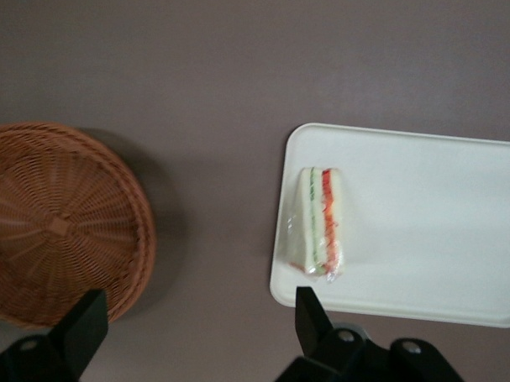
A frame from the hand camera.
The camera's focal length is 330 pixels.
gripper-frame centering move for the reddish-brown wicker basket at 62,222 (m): left: 0.242, down: 0.049
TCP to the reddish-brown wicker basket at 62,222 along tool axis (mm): 291
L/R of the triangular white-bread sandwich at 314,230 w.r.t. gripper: right
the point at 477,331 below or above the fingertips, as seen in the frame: below
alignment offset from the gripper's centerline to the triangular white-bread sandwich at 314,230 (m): right: 0.098, down: 0.039
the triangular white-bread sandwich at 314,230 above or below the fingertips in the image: above
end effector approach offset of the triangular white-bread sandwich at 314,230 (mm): 220
